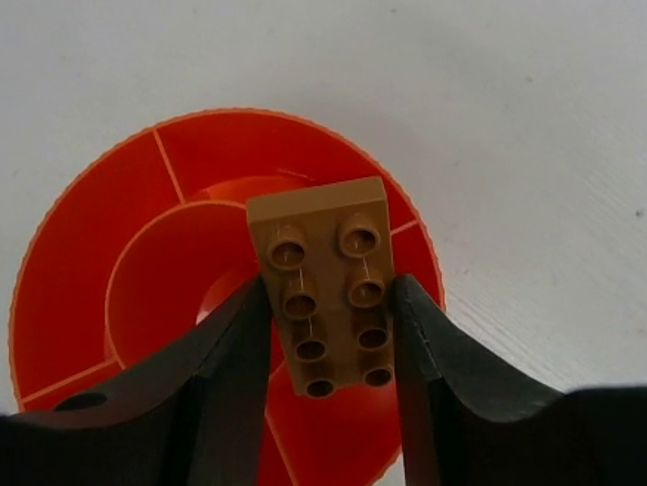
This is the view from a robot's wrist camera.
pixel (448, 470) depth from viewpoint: 6.9 centimeters
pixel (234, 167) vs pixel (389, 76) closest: pixel (234, 167)
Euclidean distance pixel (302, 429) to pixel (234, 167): 10.6 centimeters
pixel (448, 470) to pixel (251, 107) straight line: 27.4 centimeters
